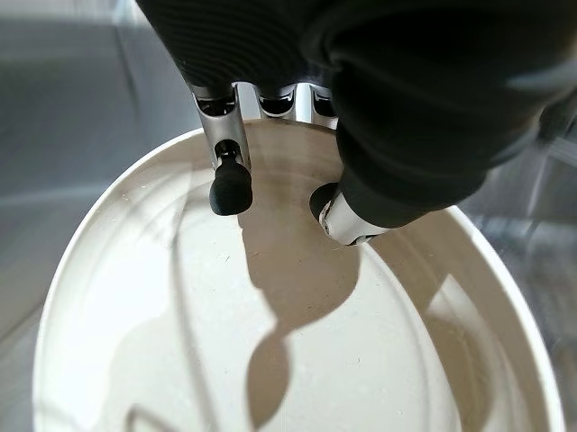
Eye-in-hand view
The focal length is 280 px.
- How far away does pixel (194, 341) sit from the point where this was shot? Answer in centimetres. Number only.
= 14.9
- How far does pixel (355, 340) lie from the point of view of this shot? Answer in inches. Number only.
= 5.6
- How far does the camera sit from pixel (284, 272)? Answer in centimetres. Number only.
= 18.1
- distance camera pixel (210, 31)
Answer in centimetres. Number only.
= 6.5
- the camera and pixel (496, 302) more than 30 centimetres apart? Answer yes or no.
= no
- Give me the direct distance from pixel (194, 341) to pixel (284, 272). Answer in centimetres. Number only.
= 6.4
